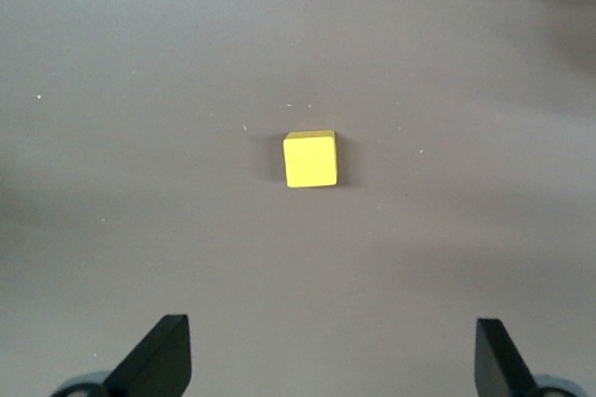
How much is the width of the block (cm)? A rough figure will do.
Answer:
about 5 centimeters
